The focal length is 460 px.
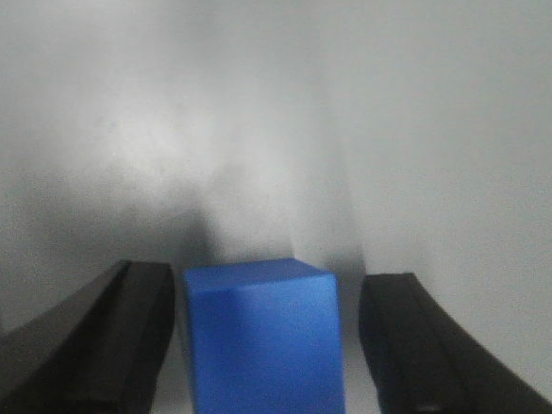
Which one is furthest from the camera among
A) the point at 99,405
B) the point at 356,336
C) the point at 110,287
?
the point at 356,336

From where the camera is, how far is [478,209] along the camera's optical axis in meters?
0.174

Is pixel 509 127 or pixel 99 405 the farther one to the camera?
pixel 509 127

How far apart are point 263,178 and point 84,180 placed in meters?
0.056

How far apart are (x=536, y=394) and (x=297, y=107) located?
0.106 metres

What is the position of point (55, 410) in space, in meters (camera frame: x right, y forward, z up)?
(-0.034, 0.072, -0.031)

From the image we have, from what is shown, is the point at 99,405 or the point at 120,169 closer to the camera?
the point at 99,405

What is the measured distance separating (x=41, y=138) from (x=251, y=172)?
64mm

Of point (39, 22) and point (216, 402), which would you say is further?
point (39, 22)

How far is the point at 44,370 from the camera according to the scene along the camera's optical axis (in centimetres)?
6.9

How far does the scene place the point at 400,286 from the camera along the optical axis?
0.366 feet

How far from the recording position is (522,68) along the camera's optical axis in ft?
0.571

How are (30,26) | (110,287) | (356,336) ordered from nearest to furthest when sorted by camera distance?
1. (110,287)
2. (30,26)
3. (356,336)

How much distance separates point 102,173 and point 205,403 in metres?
0.074

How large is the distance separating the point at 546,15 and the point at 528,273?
97 mm

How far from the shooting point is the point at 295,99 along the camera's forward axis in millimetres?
154

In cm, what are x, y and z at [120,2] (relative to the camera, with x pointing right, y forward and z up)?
(-4.8, 14.0, 6.3)

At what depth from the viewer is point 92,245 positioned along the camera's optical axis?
142 millimetres

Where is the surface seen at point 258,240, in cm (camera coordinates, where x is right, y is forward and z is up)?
(-0.6, 15.4, -1.1)

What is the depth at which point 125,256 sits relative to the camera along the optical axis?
144 mm

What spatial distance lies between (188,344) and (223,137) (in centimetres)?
6.5

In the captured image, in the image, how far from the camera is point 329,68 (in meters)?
0.155

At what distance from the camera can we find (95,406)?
76 mm
